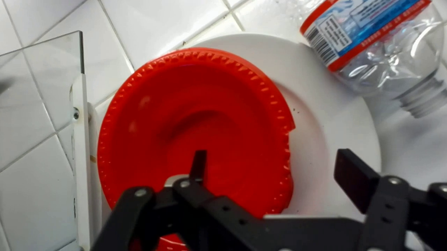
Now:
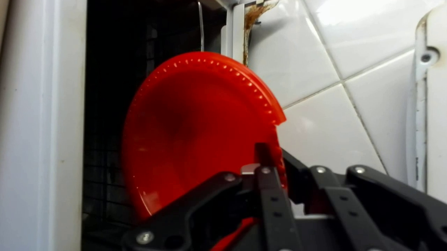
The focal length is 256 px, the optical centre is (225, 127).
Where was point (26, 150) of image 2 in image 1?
out of view
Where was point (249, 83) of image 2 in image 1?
out of view
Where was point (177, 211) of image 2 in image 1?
on the gripper
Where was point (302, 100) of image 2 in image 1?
[30, 151]
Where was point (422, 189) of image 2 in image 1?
[78, 224]
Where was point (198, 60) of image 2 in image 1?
out of view
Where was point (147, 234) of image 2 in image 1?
on the gripper
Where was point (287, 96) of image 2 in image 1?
[19, 148]
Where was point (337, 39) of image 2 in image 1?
[51, 96]
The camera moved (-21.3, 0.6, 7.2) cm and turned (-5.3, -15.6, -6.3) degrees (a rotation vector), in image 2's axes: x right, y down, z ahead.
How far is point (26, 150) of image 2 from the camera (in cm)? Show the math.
In image 1: out of view, so can't triangulate
Depth by eye ≈ 13.6 cm
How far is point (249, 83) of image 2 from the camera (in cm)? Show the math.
In image 1: out of view, so can't triangulate
Depth by eye ≈ 15.6 cm
